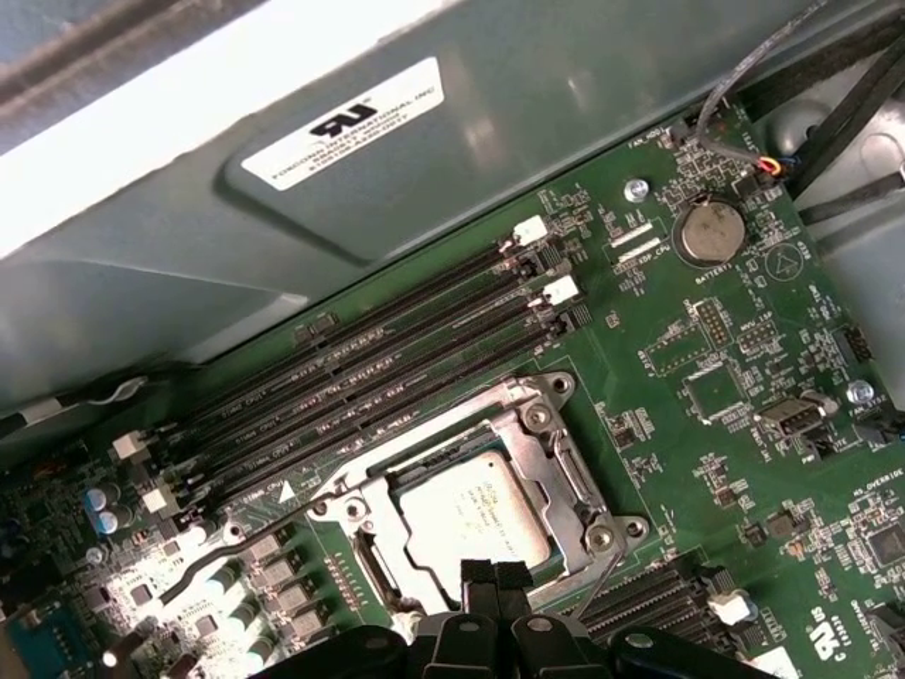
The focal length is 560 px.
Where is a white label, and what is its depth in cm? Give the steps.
Location: (369, 116)
Edge pixels: (259, 177), (439, 78)
Size in pixels = √((439 − 259)² + (177 − 78)²) = 205 px
Actual size ≈ 3.0 cm
Distance = focal length × actual size / size in pixels = 560 × 3.0 / 205 = 8.2 cm
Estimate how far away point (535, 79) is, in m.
0.10
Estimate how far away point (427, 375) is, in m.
0.19
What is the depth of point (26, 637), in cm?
19.3
